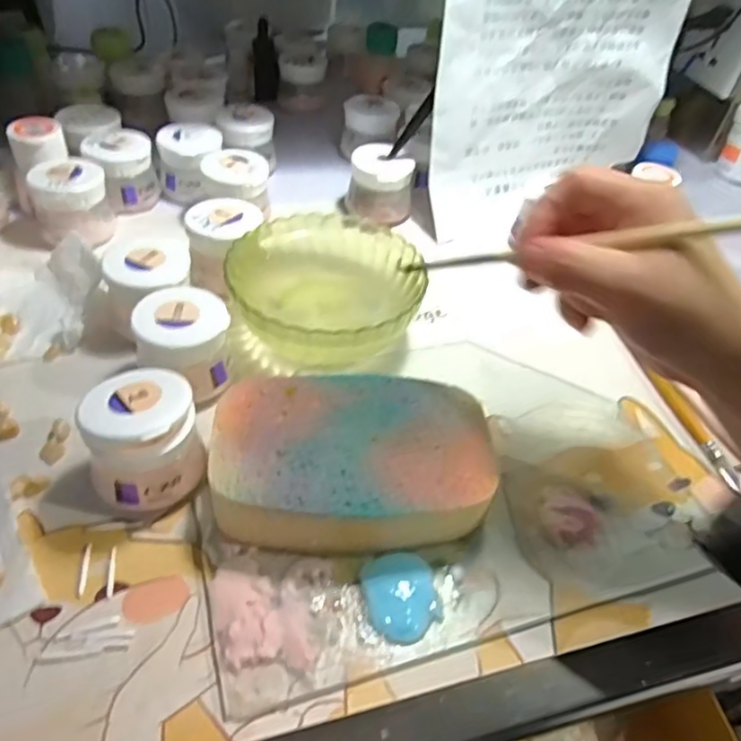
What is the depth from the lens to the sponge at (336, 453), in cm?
30.9
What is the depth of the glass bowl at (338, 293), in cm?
39.8
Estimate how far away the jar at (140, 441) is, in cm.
29.9
